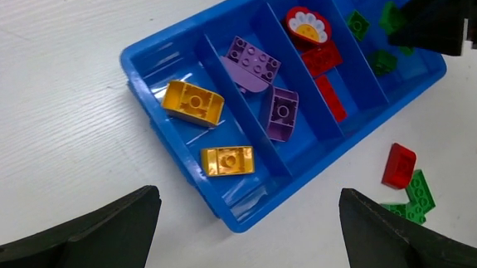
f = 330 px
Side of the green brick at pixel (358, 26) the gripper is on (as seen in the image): left
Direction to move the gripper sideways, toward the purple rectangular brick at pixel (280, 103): right.
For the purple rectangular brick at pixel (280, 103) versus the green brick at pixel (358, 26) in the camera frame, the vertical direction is down.
